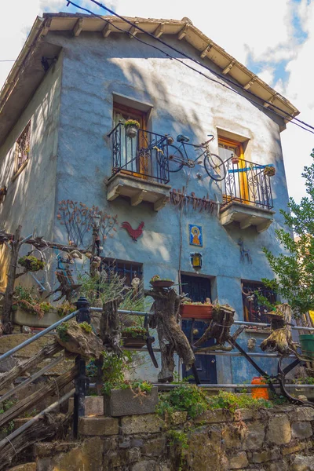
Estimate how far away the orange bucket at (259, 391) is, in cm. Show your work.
Edge pixels: (260, 376), (260, 399)
Actual size ≈ 27.9 cm
Size in pixels = 399 - 376 = 23 px
Focal length ≈ 460 px
Depth = focal length * actual size / size in pixels = 460 * 27.9 / 23 = 558.0 cm
